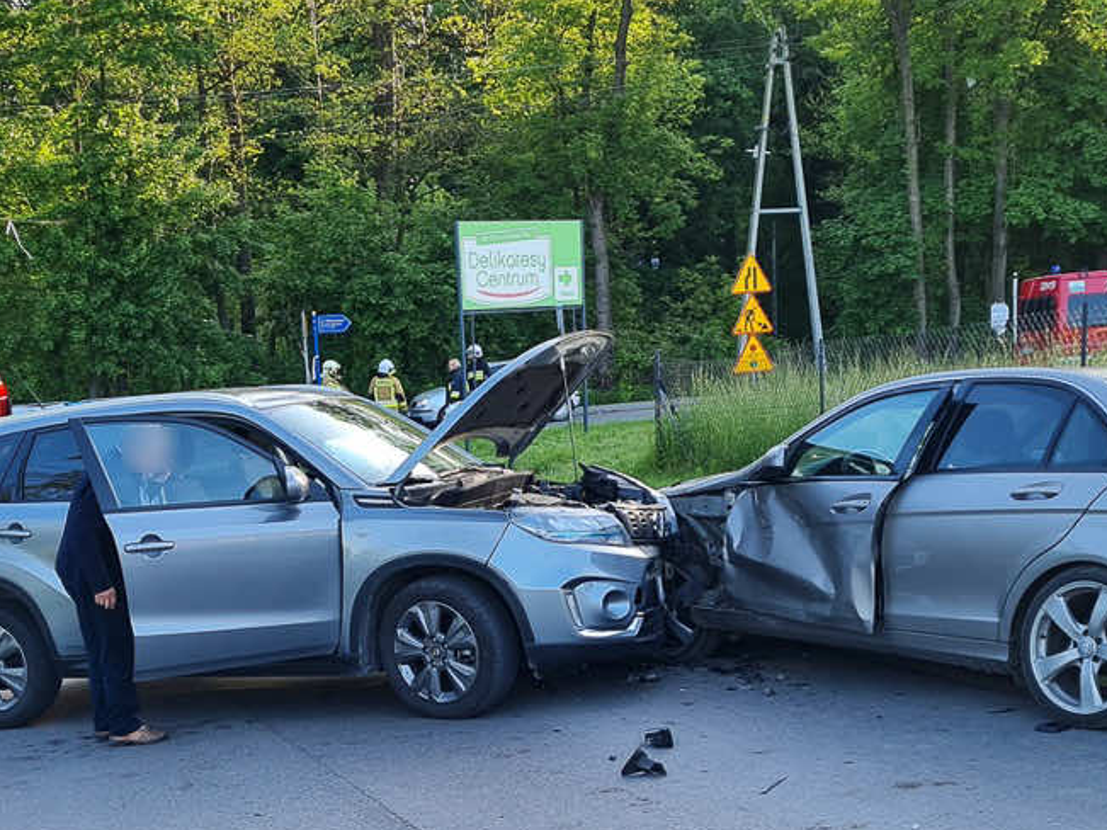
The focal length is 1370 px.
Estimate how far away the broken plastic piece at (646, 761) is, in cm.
573.4
